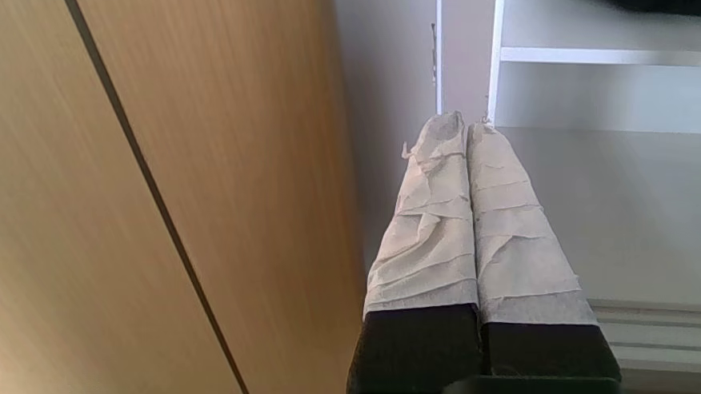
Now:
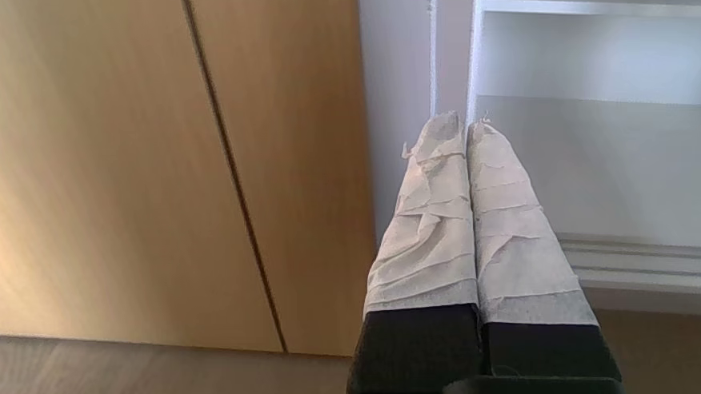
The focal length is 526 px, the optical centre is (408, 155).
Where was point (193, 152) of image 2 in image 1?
[141, 258]
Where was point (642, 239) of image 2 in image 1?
[683, 305]
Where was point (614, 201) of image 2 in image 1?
[648, 257]
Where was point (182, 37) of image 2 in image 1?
[111, 131]
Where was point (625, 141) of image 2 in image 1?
[656, 181]
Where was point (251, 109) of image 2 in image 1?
[209, 212]
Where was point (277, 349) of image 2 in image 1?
out of view
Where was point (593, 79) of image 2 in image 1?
[618, 109]
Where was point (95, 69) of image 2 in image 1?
[6, 168]
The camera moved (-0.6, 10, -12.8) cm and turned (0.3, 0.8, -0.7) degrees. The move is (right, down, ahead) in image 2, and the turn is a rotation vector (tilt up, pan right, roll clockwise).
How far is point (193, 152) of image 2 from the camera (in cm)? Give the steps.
Match in image 1: (141, 258)
Lens distortion: small
Without the rotation = (141, 258) rotated by (-0.3, -0.8, 0.7) degrees = (130, 258)
Disparity in y = 258 − 152 = 106 px
Pixels from centre = 258 − 155 = 103 px
Depth = (focal length × move down − pixels from centre × move ahead) / disparity = (526 × 10 − 103 × (-12.8)) / 106 = (5260 − (-1318.4)) / 106 = 6578.4 / 106 = 62.1 cm
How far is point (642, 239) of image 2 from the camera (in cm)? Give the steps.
Match in image 1: (683, 305)
Lens distortion: small
Without the rotation = (683, 305) rotated by (-0.3, -0.8, 0.7) degrees = (672, 310)
Disparity in y = 310 − 239 = 71 px
Pixels from centre = 310 − 155 = 155 px
Depth = (focal length × move down − pixels from centre × move ahead) / disparity = (526 × 10 − 155 × (-12.8)) / 71 = (5260 − (-1984)) / 71 = 7244 / 71 = 102.0 cm
